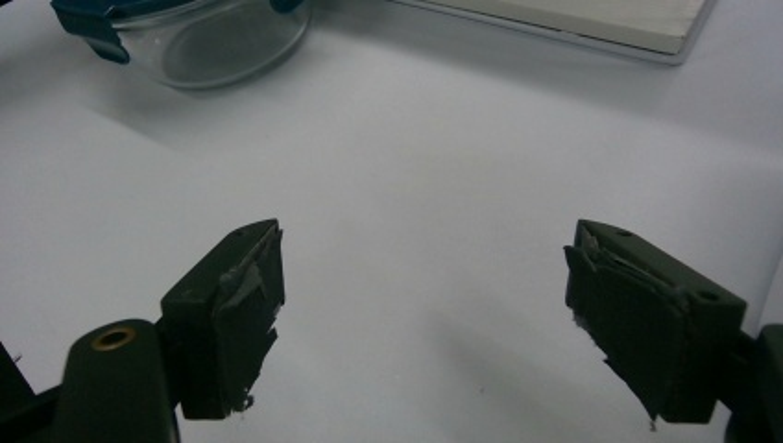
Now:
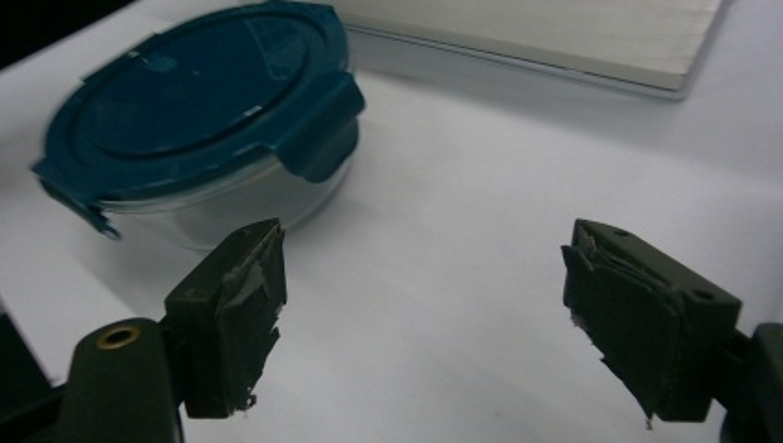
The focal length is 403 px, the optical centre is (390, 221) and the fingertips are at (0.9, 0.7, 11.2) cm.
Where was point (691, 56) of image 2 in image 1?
[691, 17]
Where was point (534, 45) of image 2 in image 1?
[527, 4]
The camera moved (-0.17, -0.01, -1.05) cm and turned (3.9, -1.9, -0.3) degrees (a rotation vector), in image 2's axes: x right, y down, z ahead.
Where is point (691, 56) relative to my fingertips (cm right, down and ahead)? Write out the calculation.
Match in image 1: (691, 17)
Lens distortion: small
Corrected for the turn = (691, 17) rotated by (-3.9, 1.9, 0.3) degrees = (703, 47)
Parallax in x = 703 - 691 = 12 px
Pixels from centre = 703 - 390 = 313 px
Depth = (focal length × move right - pixels from centre × move ahead) / parallax = (403 × (-0.17) - 313 × (-1.05)) / 12 = (-68.51 - (-328.65)) / 12 = 260.14 / 12 = 21.7 cm
Right of the camera ≈ 16.4 cm
Down from the camera ≈ -9.0 cm
Offset = (right, down, depth) - fingertips = (16.4, -9.0, 21.7) - (0.9, 0.7, 11.2) = (15.5, -9.7, 10.5) cm
Would the fingertips close on that exact spot? no
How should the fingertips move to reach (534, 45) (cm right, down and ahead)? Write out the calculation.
Match in image 1: (527, 4)
Lens distortion: small
Corrected for the turn = (527, 4) rotated by (-3.9, 1.9, 0.3) degrees = (538, 37)
Parallax in y = 37 - 45 = -8 px, too small to triangulate
Depth by eye ≈ 24.8 cm
Right of the camera = (x - centre x) × depth / focal length = (534 - 390) × 24.8 / 403 = 8.9 cm
Down from the camera = (y - centre y) × depth / focal length = (45 - 221) × 24.8 / 403 = -10.8 cm
Offset = (right, down, depth) - fingertips = (8.9, -10.8, 24.8) - (0.9, 0.7, 11.2) = (8.0, -11.5, 13.6) cm
Would the fingertips close on that exact spot? no
